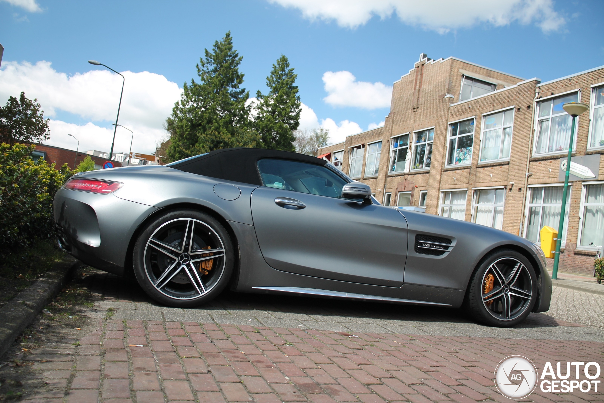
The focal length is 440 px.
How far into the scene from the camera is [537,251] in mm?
4332

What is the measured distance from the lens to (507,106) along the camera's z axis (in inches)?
757

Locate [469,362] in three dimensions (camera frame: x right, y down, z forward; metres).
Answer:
(1.10, 1.06, 2.90)

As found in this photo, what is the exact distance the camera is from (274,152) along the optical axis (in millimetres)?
3949

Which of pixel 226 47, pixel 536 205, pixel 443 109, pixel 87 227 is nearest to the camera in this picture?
pixel 87 227

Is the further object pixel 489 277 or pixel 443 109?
pixel 443 109

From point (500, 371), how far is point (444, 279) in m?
1.17

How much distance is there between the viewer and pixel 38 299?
2801 millimetres

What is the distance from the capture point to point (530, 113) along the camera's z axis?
707 inches

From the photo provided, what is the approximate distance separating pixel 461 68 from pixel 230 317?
80.5 feet

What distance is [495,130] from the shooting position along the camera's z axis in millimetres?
19891

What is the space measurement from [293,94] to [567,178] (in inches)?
891

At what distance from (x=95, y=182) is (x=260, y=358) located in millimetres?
1905

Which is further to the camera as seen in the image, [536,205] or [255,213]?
[536,205]

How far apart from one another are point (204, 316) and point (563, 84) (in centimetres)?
1798

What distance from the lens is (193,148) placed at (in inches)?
1282

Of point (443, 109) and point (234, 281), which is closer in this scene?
point (234, 281)

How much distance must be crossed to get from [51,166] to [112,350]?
4505mm

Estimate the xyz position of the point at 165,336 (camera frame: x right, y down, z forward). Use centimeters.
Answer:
(-82, 81, 264)

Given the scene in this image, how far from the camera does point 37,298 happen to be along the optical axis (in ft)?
9.25

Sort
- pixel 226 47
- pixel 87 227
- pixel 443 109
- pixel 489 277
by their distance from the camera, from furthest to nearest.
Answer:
pixel 226 47 → pixel 443 109 → pixel 489 277 → pixel 87 227

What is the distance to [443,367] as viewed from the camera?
108 inches

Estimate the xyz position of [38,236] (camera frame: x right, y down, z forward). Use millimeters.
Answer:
(-3074, 410, 5148)
